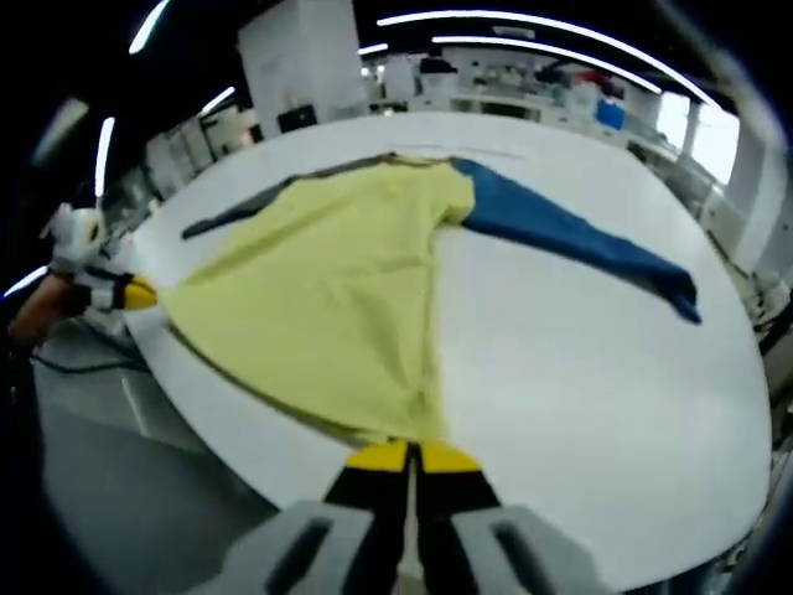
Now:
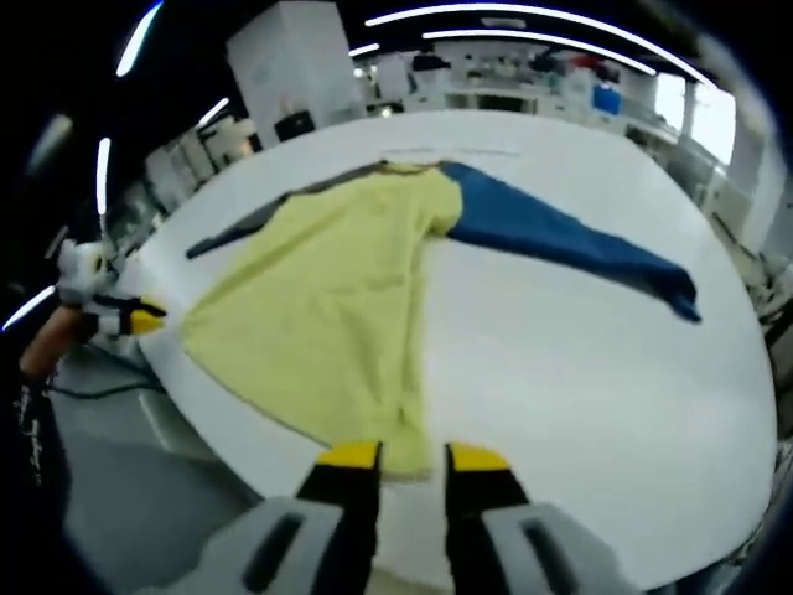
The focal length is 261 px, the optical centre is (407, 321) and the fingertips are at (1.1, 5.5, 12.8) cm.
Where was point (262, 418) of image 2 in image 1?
[255, 402]
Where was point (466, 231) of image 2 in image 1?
[480, 222]
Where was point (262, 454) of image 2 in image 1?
[255, 442]
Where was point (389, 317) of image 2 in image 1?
[406, 298]
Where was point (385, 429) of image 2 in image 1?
[403, 415]
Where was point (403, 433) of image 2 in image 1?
[422, 419]
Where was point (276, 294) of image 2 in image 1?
[279, 273]
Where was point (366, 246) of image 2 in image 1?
[377, 229]
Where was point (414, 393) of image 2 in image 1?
[432, 377]
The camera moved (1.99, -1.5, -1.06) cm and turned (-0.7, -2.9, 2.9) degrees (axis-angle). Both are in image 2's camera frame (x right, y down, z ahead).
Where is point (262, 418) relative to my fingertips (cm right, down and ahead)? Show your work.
Same point in image 1: (255, 402)
Lens distortion: too large to triangulate
Depth ≈ 16.5 cm
Right of the camera ≈ -11.0 cm
Down from the camera ≈ 7.3 cm
Offset = (right, down, depth) − fingertips = (-11.0, 7.3, 16.5) − (1.1, 5.5, 12.8) = (-12.1, 1.8, 3.7) cm
If I closed now, would that point be between the fingertips? no
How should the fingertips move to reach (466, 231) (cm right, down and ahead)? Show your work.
Same point in image 1: (480, 222)
Lens distortion: small
With the camera's turn undone = (480, 222) rotated by (0.7, 2.9, -2.9) degrees = (490, 213)
Parallax in x = 490 − 466 = 24 px
Pixels from centre = 490 − 407 = 83 px
Depth = (focal length × move right − pixels from centre × move ahead) / parallax = (261 × 1.99 − 83 × (-1.06)) / 24 = (519.39 − (-87.98)) / 24 = 607.37 / 24 = 25.3 cm
Right of the camera ≈ 6.1 cm
Down from the camera ≈ -9.3 cm
Offset = (right, down, depth) − fingertips = (6.1, -9.3, 25.3) − (1.1, 5.5, 12.8) = (5.0, -14.8, 12.5) cm
If I closed now, would that point be between the fingertips? no
